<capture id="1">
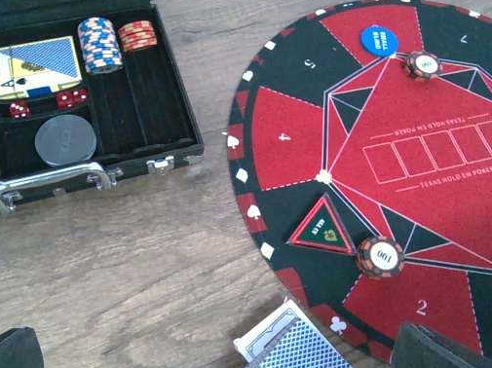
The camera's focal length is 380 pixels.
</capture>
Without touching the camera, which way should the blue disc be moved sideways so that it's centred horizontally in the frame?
left
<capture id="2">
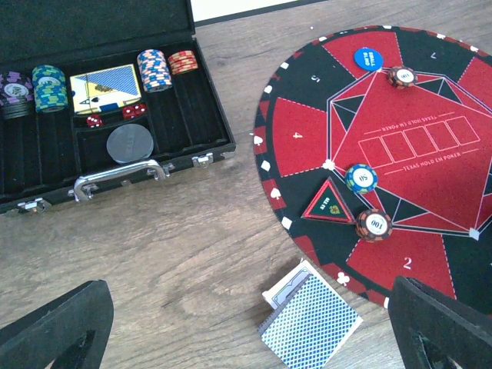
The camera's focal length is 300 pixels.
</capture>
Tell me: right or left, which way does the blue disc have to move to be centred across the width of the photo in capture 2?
left
